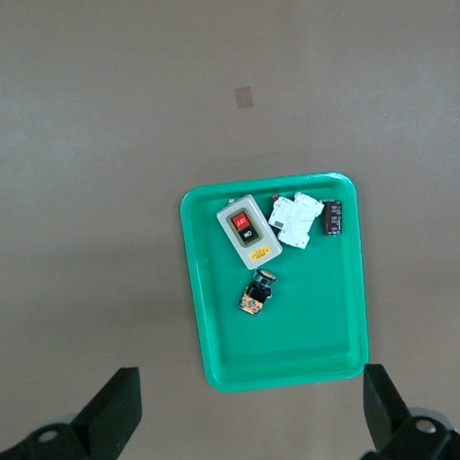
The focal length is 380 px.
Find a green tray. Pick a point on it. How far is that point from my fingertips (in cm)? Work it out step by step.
Where the fingertips would meet: pixel (254, 373), depth ≈ 16.4 cm
Green tray: pixel (308, 335), depth ≈ 62.2 cm
Ahead = object depth - fingertip depth = 62.2 - 16.4 = 45.8 cm
Right of the fingertips ≈ 6.1 cm
Down from the fingertips ≈ 11.1 cm
Straight-line distance = sqrt(ahead^2 + right^2 + down^2) = sqrt(45.8^2 + 6.1^2 + 11.1^2) = 47.5 cm
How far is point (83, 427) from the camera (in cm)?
11.3
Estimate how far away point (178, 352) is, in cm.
62.3
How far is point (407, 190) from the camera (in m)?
0.59
